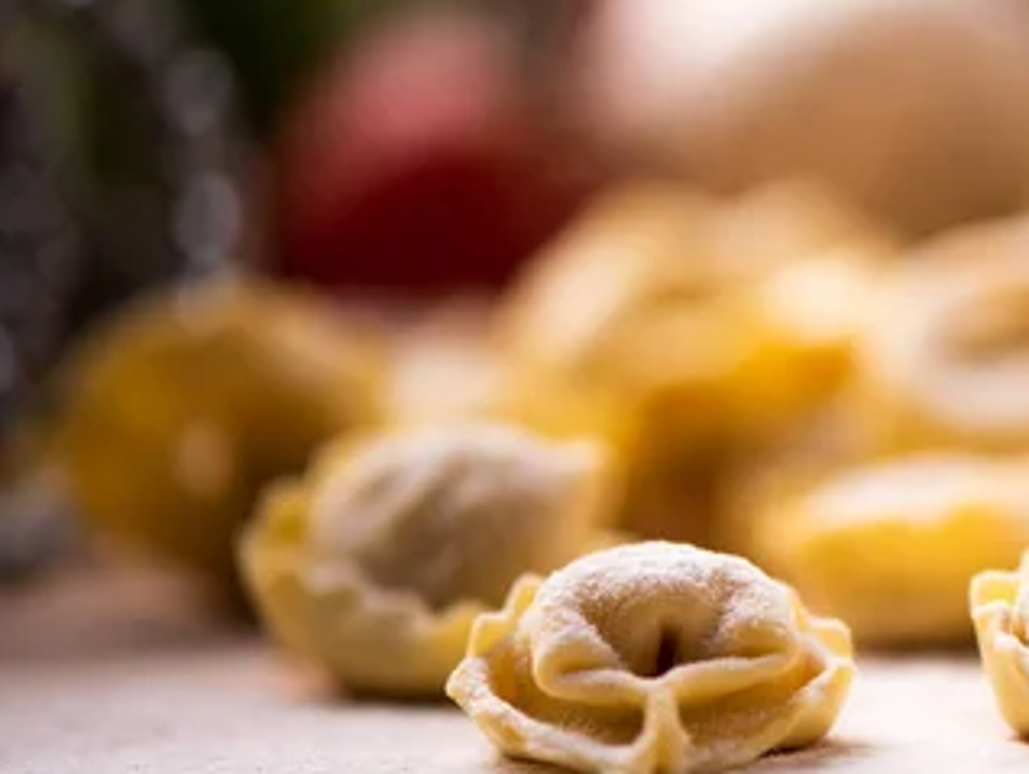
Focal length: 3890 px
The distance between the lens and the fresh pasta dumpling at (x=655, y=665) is 0.30 m.
